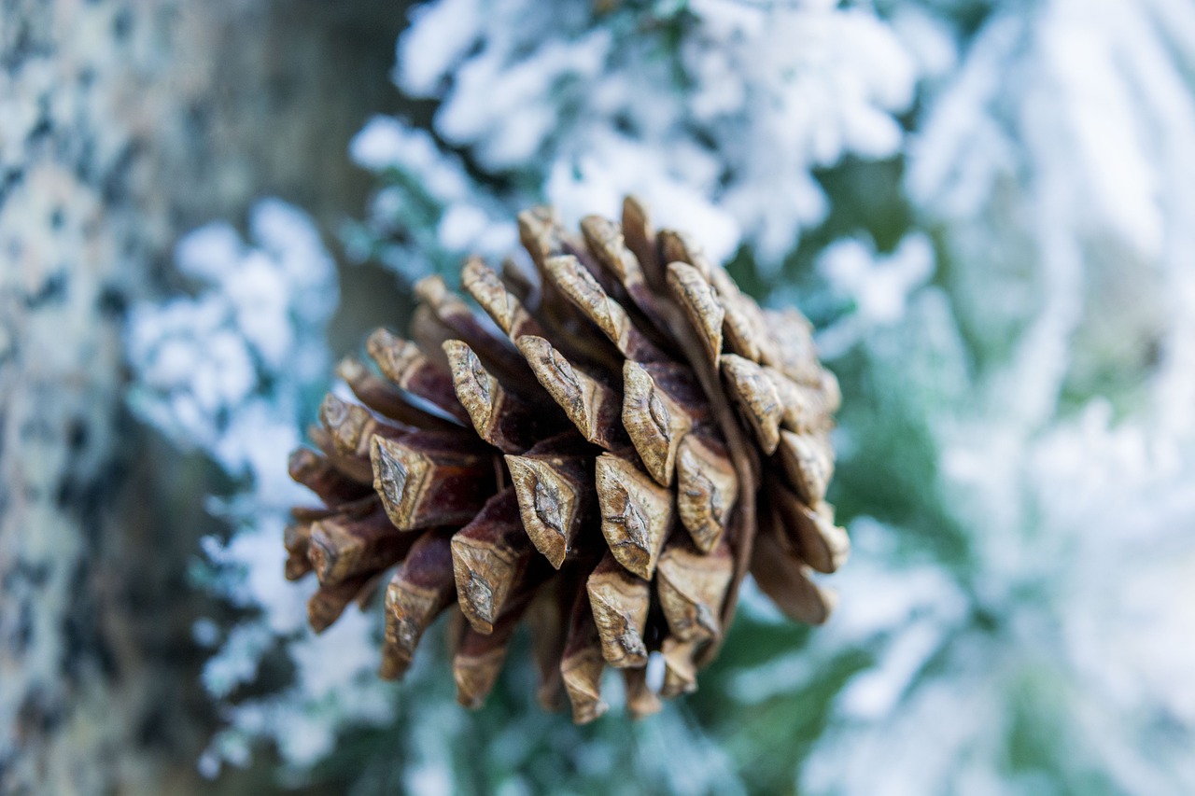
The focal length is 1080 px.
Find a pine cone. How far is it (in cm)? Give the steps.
Position in the image: (577, 467)
Edge pixels: (286, 543), (836, 399)
Size in the image = sqrt((836 - 286)^2 + (543 - 399)^2) = 569 px
Real size ≈ 7.0 cm
Depth = focal length * real size / size in the image = 1080 * 7.0 / 569 = 13.3 cm
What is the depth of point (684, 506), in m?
0.13
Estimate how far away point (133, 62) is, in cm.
17.8
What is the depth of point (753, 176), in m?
0.18
